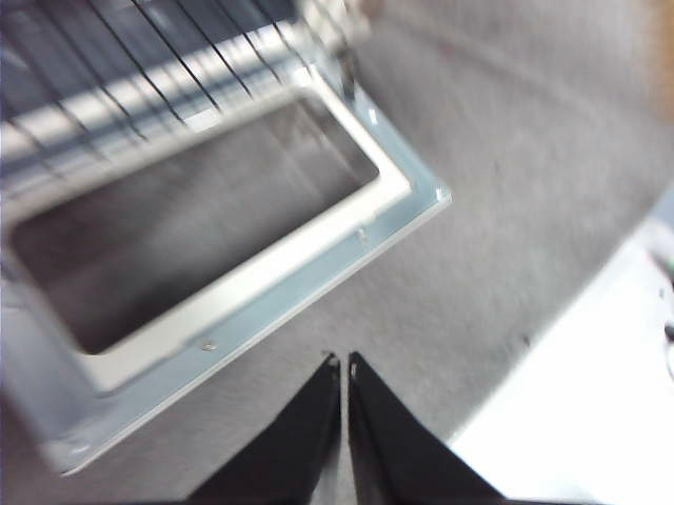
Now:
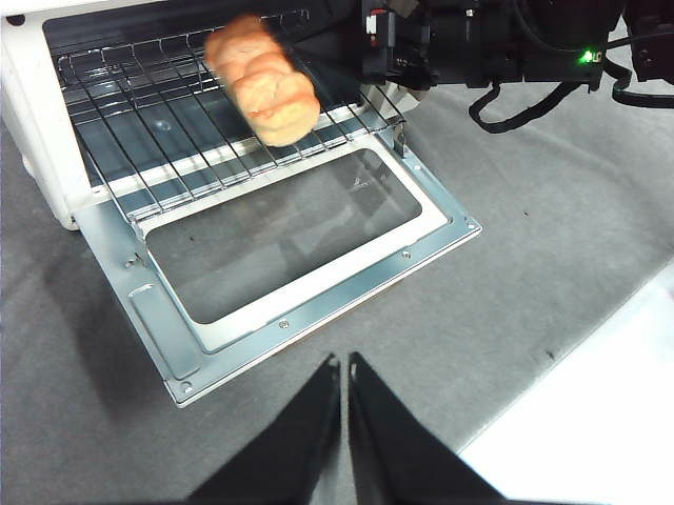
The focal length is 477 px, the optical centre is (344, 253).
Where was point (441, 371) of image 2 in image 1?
[406, 374]
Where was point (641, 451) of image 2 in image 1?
[620, 440]
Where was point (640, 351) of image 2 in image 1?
[618, 325]
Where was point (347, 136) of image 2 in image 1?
[282, 76]
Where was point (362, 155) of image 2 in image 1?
[300, 95]
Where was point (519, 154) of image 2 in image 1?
[489, 92]
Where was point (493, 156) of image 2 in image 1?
[459, 96]
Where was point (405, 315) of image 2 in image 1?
[363, 307]
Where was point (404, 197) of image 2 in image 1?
[357, 154]
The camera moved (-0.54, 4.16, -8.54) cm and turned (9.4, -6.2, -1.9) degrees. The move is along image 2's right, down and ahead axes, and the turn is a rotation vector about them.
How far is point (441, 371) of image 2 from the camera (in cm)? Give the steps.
Same point in image 1: (406, 374)
Lens distortion: small
Corrected for the turn = (406, 374) rotated by (-9.4, 6.2, 1.9) degrees = (459, 468)
Shift in y = 468 - 371 = 97 px
Pixels from centre = 468 - 253 = 215 px
Depth = (focal length × move down - pixels from centre × move ahead) / shift = (477 × 4.16 - 215 × (-8.54)) / 97 = (1984.32 - (-1836.1)) / 97 = 3820.42 / 97 = 39.4 cm
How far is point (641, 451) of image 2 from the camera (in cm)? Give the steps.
Same point in image 1: (620, 440)
Lens distortion: small
Corrected for the turn = (620, 440) rotated by (-9.4, 6.2, 1.9) degrees = (715, 569)
Shift in y = 569 - 451 = 118 px
Pixels from centre = 569 - 253 = 316 px
Depth = (focal length × move down - pixels from centre × move ahead) / shift = (477 × 4.16 - 316 × (-8.54)) / 118 = (1984.32 - (-2698.64)) / 118 = 4682.96 / 118 = 39.7 cm
